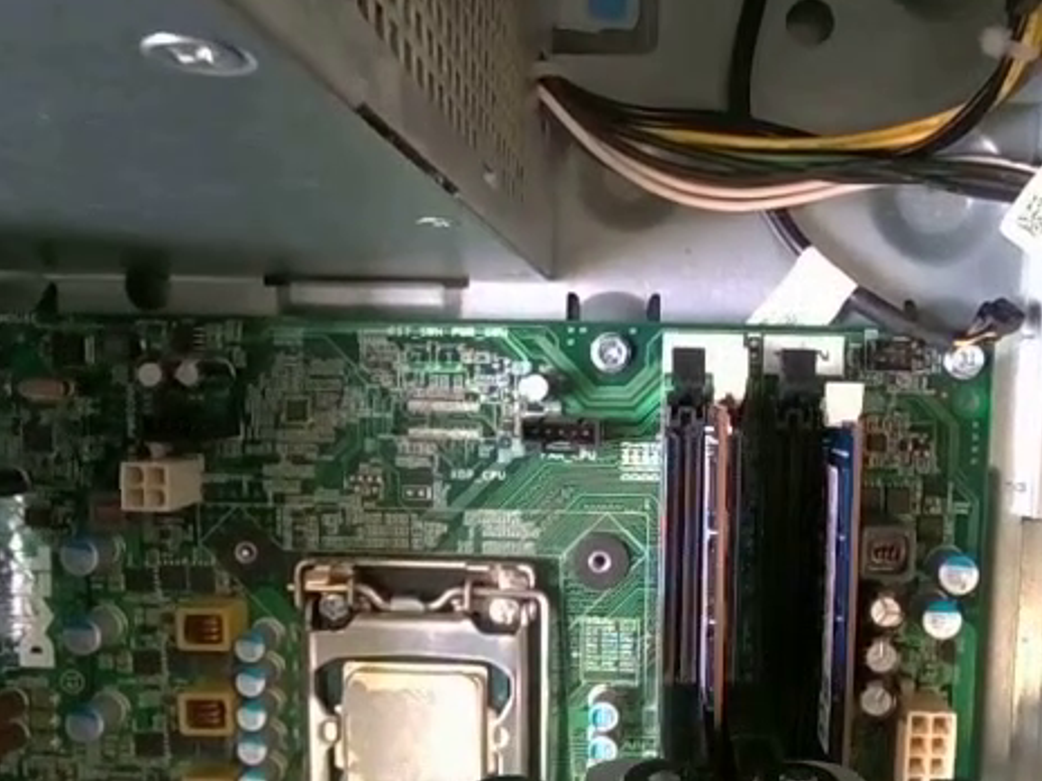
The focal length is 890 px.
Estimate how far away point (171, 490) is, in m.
0.18
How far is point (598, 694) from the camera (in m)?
0.19
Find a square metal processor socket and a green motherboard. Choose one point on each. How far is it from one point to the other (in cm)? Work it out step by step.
Square metal processor socket: at (414, 743), depth ~ 18.6 cm
Green motherboard: at (275, 580), depth ~ 18.7 cm
Difference across the image ~ 4.5 cm
Depth difference = 18.7 - 18.6 = 0.1 cm
Straight-line distance = sqrt(difference across the image**2 + depth difference**2) = sqrt(4.5**2 + 0.1**2) = 4.5 cm
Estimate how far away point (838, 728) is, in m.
0.18
